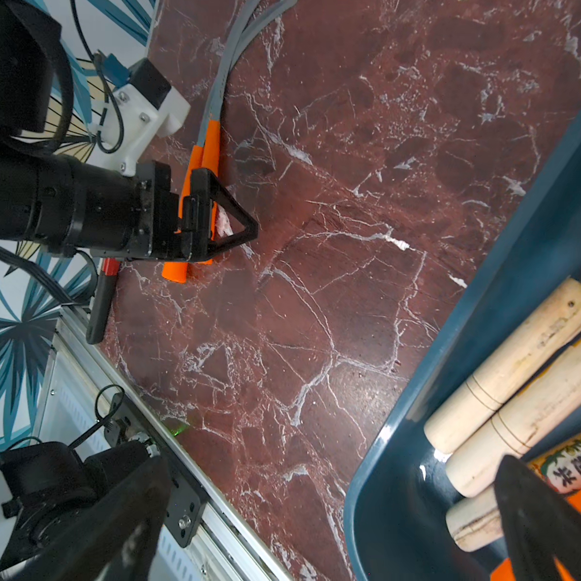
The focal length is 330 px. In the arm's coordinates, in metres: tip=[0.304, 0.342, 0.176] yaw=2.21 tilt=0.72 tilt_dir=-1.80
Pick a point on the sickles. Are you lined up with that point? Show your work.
Sickles: pixel (522, 352)
Going straight down, the gripper lands at: (414, 398)
Error right in the picture ~ 0.051 m
Error up in the picture ~ 0.021 m
Picture right, in the arm's axes = (cos(yaw), sin(yaw)) = (cos(2.21), sin(2.21)) = (-0.597, 0.803)
Picture up, in the arm's axes = (-sin(yaw), cos(yaw)) = (-0.803, -0.597)
Move = error right * picture right + error up * picture up = 0.051 * (-0.597, 0.803) + 0.021 * (-0.803, -0.597) = (-0.047, 0.028) m
New position = tip + move = (0.304, 0.342) + (-0.047, 0.028) = (0.257, 0.370) m
Distance to move = sqrt((-0.047)**2 + 0.028**2) = 0.055 m
Lined up (within 0.02 m)? 0.055 >= 0.02, so no
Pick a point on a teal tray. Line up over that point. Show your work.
Teal tray: pixel (501, 241)
Going straight down, the gripper lands at: (414, 398)
Error right in the picture ~ 0.043 m
Error up in the picture ~ 0.074 m
Picture right, in the arm's axes = (cos(yaw), sin(yaw)) = (cos(2.21), sin(2.21)) = (-0.597, 0.803)
Picture up, in the arm's axes = (-sin(yaw), cos(yaw)) = (-0.803, -0.597)
Move = error right * picture right + error up * picture up = 0.043 * (-0.597, 0.803) + 0.074 * (-0.803, -0.597) = (-0.085, -0.010) m
New position = tip + move = (0.304, 0.342) + (-0.085, -0.010) = (0.219, 0.332) m
Distance to move = sqrt((-0.085)**2 + (-0.010)**2) = 0.086 m
Already lined up (within 0.02 m)? 0.086 >= 0.02, so no
